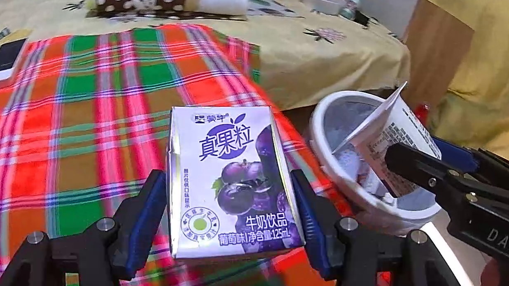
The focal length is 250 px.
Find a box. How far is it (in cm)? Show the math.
Position in the image: (229, 187)
Edge pixels: (167, 184), (289, 177)
Size in pixels = √((289 − 167)² + (184 − 177)²) = 122 px
Real size ≈ 5.0 cm
Depth = focal length × real size ÷ size in pixels = 250 × 5.0 ÷ 122 = 10.2 cm
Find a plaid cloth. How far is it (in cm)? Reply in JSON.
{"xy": [49, 151], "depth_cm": 21.1}
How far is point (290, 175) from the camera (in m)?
0.102
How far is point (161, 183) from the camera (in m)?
0.102
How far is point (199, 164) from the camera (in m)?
0.102
